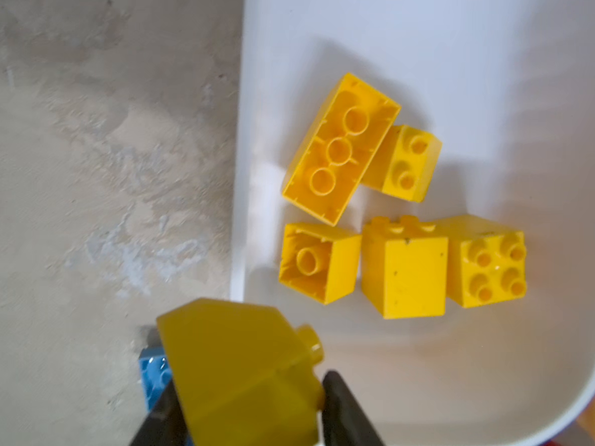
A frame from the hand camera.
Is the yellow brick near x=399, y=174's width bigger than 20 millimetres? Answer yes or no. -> Yes.
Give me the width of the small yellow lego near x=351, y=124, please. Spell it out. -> Thirty-four millimetres.
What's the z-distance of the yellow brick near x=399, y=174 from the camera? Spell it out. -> One hundred sixty-two millimetres.
